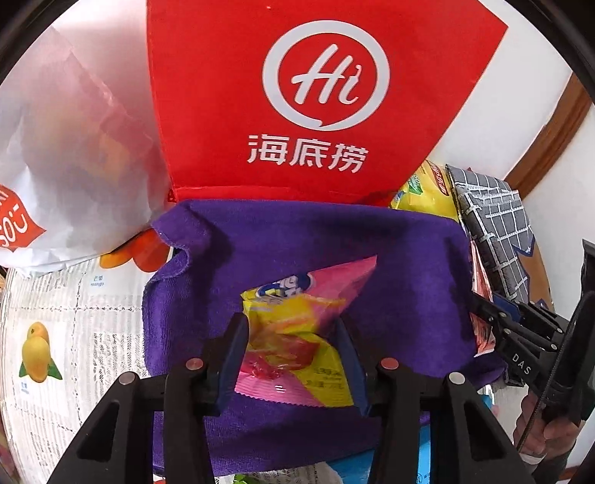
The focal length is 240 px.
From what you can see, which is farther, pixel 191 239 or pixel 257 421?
pixel 191 239

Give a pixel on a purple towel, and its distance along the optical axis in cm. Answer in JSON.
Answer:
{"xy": [410, 261], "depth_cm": 24.1}

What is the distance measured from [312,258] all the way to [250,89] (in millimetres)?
154

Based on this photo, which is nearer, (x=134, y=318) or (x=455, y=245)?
(x=134, y=318)

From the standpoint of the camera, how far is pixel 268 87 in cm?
12.4

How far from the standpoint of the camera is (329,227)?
0.758ft

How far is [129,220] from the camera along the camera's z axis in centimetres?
17.5

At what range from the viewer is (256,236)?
21.6 cm

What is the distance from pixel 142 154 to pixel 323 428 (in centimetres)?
26.5

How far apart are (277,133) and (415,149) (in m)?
0.12

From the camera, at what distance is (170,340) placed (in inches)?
5.06

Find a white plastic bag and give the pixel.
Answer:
(58, 165)

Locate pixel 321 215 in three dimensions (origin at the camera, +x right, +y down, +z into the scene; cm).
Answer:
(2.3, -2.5, 22.2)

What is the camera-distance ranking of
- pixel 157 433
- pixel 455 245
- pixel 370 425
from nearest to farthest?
pixel 157 433 → pixel 370 425 → pixel 455 245

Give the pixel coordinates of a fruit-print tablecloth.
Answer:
(47, 338)

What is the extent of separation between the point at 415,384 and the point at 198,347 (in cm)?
14.0

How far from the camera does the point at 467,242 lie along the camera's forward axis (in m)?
0.25

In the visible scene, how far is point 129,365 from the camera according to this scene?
0.13m

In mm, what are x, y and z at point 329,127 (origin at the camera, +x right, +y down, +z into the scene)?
(24, -83, 156)

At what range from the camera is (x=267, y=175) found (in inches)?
7.44
